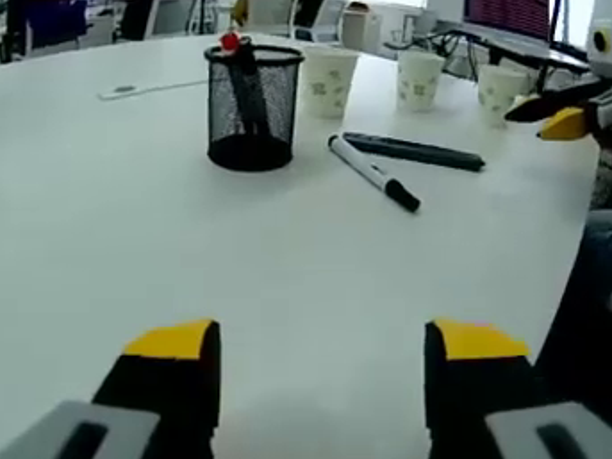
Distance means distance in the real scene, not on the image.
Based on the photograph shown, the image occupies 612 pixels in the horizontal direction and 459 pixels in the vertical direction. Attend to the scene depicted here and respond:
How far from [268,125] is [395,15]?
4.82 metres

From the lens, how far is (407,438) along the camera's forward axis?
140 mm

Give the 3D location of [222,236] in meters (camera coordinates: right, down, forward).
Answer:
(-0.056, 0.006, 0.248)

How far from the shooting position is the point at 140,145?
0.35 meters

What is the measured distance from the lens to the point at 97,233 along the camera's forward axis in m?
0.23

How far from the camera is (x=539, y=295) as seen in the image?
213 millimetres

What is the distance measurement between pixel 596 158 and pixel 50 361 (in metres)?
0.66

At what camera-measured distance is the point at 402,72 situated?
49.0 cm

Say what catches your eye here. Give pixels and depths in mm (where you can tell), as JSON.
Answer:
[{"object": "whiteboard marker", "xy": [373, 174], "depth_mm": 318}, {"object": "table", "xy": [24, 227], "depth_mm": 223}, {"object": "black mesh pen holder", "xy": [252, 106]}, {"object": "dark grey laser pointer", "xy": [413, 152], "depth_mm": 369}]

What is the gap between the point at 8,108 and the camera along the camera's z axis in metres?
0.43

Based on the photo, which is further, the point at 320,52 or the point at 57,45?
the point at 57,45

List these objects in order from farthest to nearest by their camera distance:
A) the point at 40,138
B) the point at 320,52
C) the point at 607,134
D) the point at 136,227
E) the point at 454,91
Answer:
the point at 454,91
the point at 320,52
the point at 40,138
the point at 607,134
the point at 136,227

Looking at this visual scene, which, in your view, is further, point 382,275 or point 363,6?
point 363,6

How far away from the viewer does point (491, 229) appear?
10.89 inches

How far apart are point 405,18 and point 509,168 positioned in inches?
182.55

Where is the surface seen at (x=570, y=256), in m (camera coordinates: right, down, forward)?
(0.207, 0.031, 0.246)

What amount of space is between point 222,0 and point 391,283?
13.173 feet

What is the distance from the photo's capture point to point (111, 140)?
0.36 m
